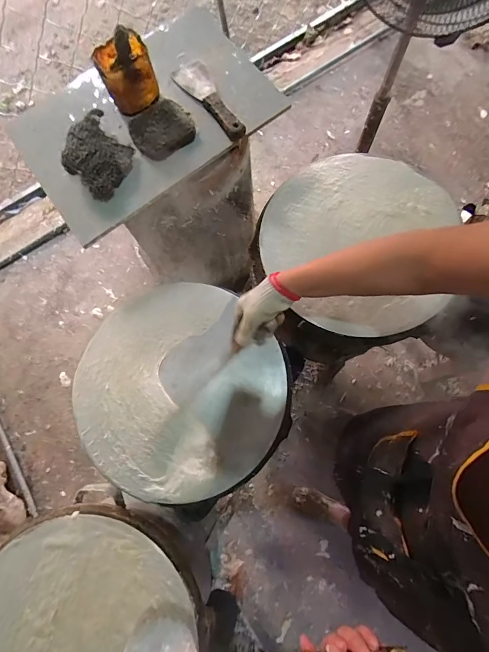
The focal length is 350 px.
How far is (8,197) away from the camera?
1836mm

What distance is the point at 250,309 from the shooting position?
55.7 centimetres

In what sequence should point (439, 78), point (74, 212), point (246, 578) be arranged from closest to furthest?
point (74, 212)
point (246, 578)
point (439, 78)

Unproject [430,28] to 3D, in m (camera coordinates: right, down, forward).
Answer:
(0.387, -0.619, 0.719)

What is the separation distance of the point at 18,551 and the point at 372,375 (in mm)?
1312

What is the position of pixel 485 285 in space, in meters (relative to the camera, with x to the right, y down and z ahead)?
(0.243, -0.041, 0.348)

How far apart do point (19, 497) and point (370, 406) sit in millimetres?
1434

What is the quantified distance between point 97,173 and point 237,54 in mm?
376

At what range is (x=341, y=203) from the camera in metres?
0.704

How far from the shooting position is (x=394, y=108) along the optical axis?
1.812m

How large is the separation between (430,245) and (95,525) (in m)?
0.655

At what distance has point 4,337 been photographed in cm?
155.2

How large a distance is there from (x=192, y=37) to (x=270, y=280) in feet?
1.708

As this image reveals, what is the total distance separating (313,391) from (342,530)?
0.515m

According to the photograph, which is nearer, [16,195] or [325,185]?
[325,185]

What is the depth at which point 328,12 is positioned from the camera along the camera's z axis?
2056 millimetres

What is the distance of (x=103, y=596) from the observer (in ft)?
1.808

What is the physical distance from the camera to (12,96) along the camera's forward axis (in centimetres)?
209.6

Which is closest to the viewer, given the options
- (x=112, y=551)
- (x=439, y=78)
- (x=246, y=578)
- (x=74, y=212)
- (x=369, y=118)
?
(x=112, y=551)

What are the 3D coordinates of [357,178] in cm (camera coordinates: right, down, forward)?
(23.8, -31.0, 72.5)

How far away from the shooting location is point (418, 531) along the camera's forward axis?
44.7cm

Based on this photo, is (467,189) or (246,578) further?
(467,189)

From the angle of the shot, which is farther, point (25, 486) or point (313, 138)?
point (313, 138)
